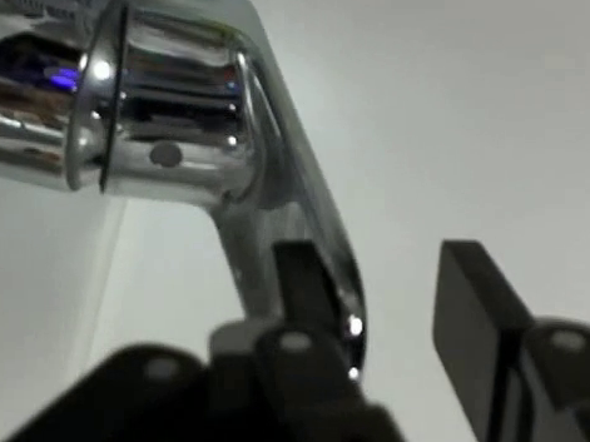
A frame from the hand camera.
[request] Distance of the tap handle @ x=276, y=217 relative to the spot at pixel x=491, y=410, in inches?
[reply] 3.0
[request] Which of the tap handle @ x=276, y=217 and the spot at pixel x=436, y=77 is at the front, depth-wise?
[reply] tap handle @ x=276, y=217
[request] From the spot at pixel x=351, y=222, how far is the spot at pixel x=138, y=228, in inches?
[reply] 2.7
